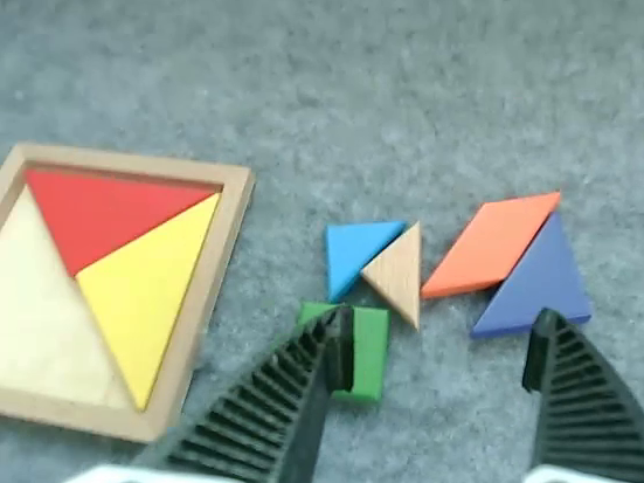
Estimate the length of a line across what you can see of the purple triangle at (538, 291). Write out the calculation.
True size ≈ 3.2 cm
Endpoints: (511, 272), (581, 323)
Size in pixels = √((581 - 511)² + (323 - 272)²) = 87 px
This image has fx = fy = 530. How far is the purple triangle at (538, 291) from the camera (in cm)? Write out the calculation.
Distance from the camera = focal length · true size / size in pixels = 530 · 3.2 / 87 = 19.5 cm
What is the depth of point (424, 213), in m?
0.233
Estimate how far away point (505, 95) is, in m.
0.262
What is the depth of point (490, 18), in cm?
28.8
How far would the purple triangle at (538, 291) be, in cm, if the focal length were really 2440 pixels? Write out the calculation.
Distance from the camera = focal length · true size / size in pixels = 2440 · 3.2 / 87 = 89.7 cm
